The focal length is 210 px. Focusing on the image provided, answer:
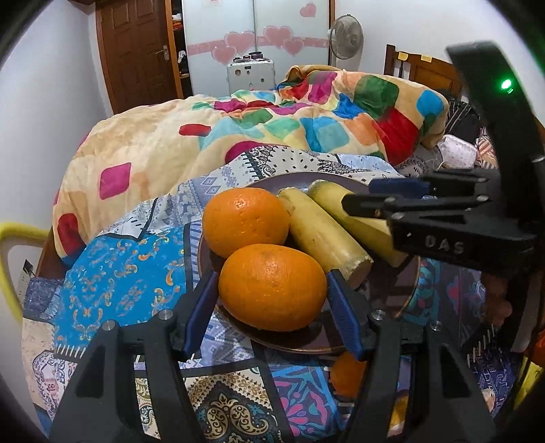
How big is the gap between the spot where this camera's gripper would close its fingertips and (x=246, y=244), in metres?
0.026

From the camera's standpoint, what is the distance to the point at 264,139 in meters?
0.428

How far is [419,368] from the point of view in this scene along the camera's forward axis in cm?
4.8

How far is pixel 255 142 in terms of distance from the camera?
36.9 cm

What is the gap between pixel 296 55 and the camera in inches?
60.20

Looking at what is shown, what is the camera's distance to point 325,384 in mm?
106

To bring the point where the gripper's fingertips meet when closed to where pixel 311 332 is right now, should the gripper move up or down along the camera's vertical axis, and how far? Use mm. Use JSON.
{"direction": "down", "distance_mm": 40}

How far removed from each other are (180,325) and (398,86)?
707 mm

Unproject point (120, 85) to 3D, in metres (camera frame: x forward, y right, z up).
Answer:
(1.515, -1.731, 1.524)

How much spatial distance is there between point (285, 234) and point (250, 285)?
0.212 feet

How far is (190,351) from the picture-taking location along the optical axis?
0.204 feet

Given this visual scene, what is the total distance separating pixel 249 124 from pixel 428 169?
586mm

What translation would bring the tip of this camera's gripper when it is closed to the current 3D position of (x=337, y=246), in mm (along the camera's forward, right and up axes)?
(10, 45, 17)

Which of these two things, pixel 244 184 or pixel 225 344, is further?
pixel 244 184

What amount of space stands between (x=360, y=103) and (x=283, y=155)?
431mm

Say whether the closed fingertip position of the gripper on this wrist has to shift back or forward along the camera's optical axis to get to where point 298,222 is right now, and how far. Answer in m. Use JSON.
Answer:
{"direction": "forward", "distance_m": 0.036}

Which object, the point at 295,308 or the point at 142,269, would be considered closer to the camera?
the point at 295,308

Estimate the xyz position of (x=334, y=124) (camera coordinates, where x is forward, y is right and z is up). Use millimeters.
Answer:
(488, 160, 248)

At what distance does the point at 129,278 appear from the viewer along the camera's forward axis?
0.555 feet

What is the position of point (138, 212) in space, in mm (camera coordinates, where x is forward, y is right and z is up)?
(313, -236, 13)

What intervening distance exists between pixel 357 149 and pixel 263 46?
171.2cm

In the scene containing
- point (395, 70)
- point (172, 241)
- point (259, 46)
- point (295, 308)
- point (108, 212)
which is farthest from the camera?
point (259, 46)

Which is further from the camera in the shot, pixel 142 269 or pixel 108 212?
pixel 108 212

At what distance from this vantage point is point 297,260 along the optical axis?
106mm

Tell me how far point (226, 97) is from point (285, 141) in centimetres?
61.3

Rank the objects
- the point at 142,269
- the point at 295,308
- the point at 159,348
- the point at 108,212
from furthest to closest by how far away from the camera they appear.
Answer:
the point at 108,212 → the point at 142,269 → the point at 295,308 → the point at 159,348

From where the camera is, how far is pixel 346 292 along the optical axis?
0.089 meters
